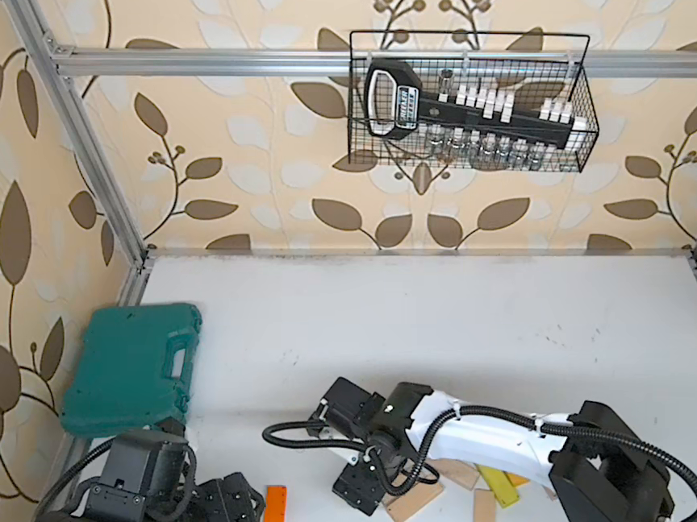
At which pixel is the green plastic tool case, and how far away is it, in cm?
(133, 369), 100.1 cm
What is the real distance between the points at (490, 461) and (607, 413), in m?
0.124
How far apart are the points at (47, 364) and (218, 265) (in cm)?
38.4
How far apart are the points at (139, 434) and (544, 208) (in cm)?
91.3
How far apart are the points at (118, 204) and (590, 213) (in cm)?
92.8
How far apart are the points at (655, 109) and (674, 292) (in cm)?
37.2
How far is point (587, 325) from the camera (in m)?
1.104
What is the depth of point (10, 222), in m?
0.853
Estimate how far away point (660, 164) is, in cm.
110.1
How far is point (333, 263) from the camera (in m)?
1.221
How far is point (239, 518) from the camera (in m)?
0.611
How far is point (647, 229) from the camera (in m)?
1.219
